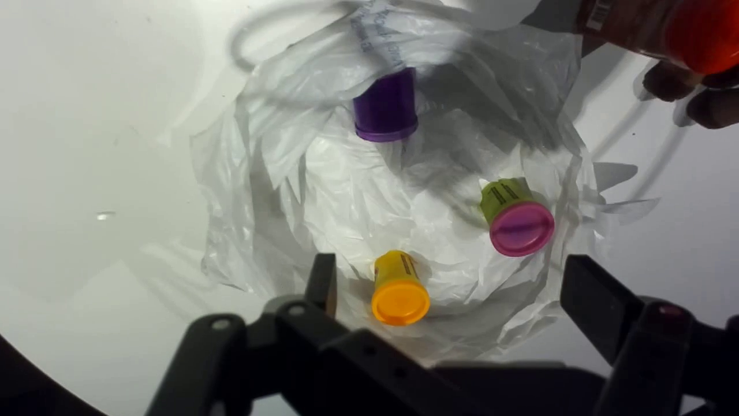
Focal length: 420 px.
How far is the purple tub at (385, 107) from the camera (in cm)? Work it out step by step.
True span ≈ 4.3 cm
Edge pixels: (353, 106), (415, 103)
Apparent span = √((415 - 353)² + (106 - 103)²) = 62 px
Depth = focal length × true span / apparent span = 420 × 4.3 / 62 = 29.1 cm
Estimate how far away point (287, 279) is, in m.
0.318
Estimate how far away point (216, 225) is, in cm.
28.3
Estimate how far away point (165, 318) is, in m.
0.425
